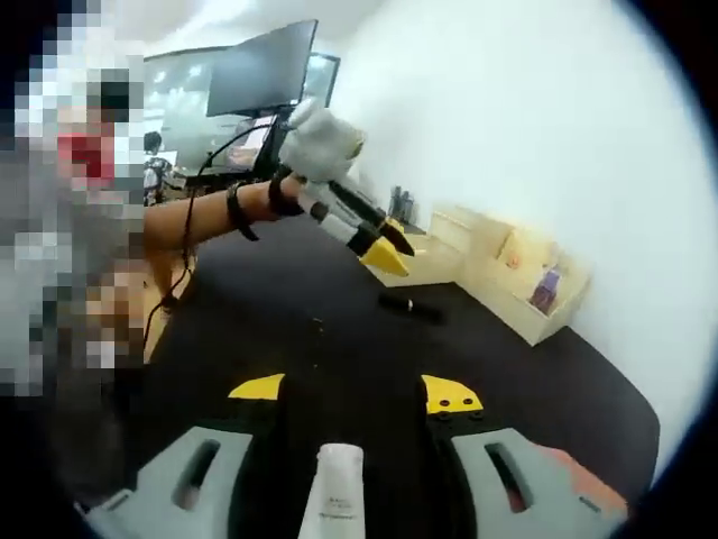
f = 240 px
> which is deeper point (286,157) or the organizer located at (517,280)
the organizer located at (517,280)
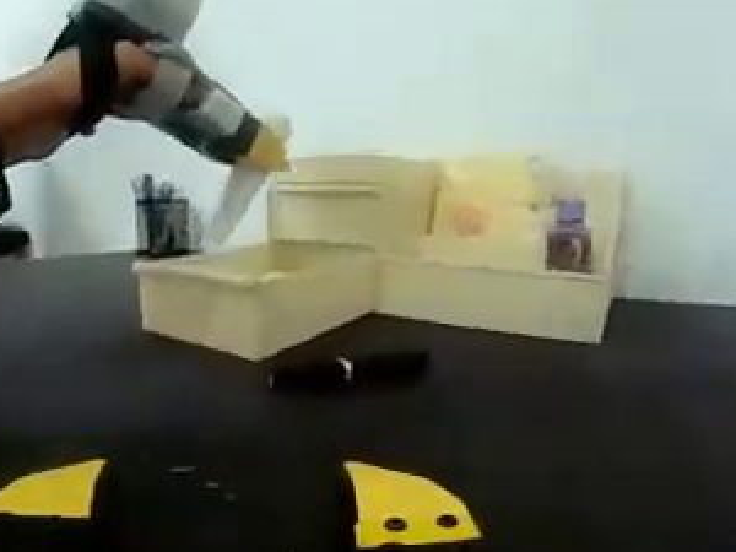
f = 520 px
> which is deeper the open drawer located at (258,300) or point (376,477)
the open drawer located at (258,300)
